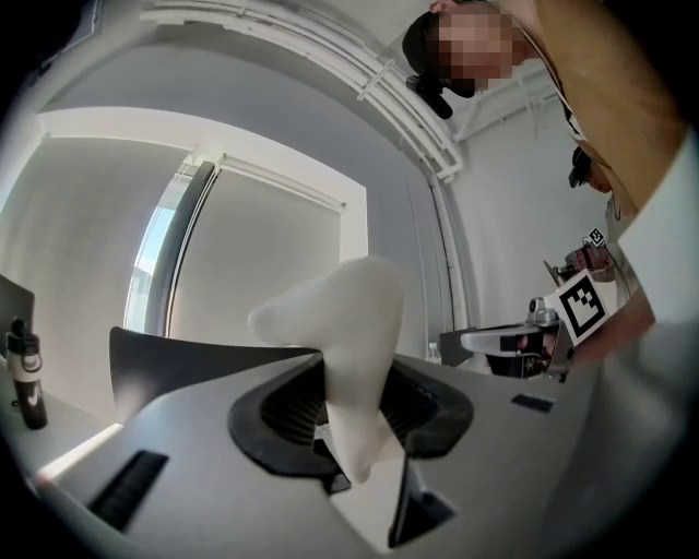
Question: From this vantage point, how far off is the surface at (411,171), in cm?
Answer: 148.0cm

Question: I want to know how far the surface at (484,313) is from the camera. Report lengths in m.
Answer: 1.427m

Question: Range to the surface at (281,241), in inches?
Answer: 27.6in

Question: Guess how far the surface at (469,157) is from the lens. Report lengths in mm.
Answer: 1795mm

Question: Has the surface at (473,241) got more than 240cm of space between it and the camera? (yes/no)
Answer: no

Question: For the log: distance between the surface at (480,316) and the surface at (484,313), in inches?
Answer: 2.0in

